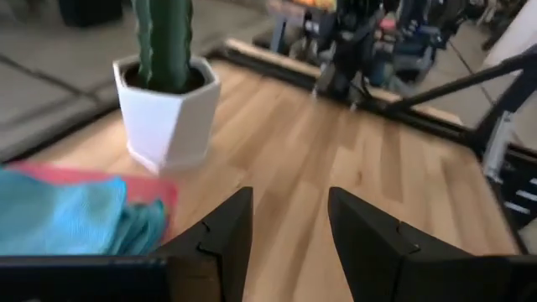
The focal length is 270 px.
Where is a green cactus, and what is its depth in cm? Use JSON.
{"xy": [163, 15], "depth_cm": 30.4}
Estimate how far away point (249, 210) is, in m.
0.089
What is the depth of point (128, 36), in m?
2.996
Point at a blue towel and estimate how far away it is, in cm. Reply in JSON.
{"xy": [75, 219], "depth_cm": 23.5}
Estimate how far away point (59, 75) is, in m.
2.186
